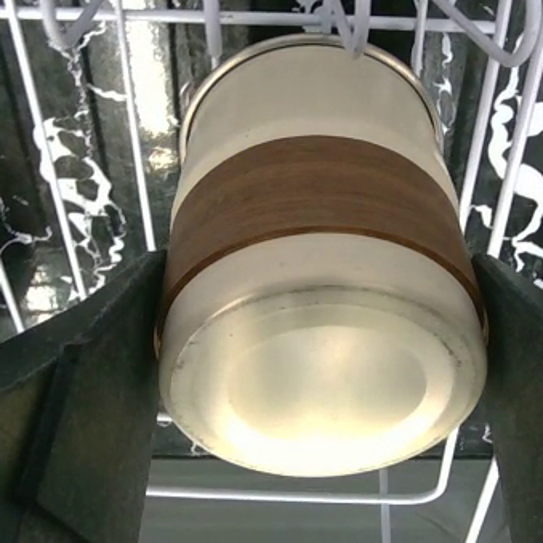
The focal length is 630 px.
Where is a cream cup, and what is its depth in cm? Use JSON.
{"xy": [309, 279], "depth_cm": 10.4}
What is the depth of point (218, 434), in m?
0.12
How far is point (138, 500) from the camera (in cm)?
11.9
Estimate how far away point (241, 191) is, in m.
0.13
